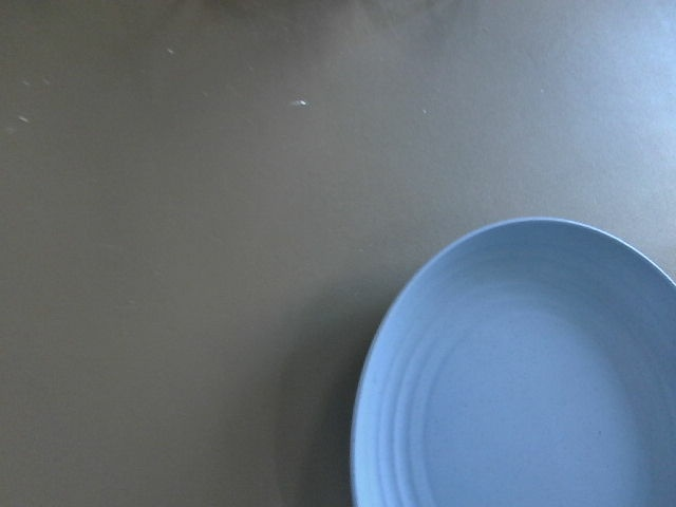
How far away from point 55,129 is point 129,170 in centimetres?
3.7

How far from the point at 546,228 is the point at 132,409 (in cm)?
21.3

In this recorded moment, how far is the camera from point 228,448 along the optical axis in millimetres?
212

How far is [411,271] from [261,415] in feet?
0.344

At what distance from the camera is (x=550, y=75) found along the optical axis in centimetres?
32.8

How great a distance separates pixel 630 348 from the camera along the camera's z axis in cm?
27.1

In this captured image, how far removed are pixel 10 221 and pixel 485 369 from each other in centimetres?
23.2

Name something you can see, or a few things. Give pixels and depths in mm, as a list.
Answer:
- blue-grey plate (527, 369): 258 mm

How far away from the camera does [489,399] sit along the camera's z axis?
24.8 cm

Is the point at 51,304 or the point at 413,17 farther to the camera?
the point at 413,17

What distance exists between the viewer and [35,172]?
0.218 m

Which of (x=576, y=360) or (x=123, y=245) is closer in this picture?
(x=123, y=245)

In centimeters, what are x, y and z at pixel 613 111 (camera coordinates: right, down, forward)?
(18.9, -10.0, 33.7)

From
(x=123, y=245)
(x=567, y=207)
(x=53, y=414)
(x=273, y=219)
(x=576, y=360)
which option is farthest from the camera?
(x=567, y=207)

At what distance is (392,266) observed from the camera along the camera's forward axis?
0.847ft

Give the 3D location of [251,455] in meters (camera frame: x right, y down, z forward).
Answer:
(-0.038, 0.087, 0.214)

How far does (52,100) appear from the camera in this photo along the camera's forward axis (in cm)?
22.9

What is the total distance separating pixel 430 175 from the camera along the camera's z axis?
279 mm
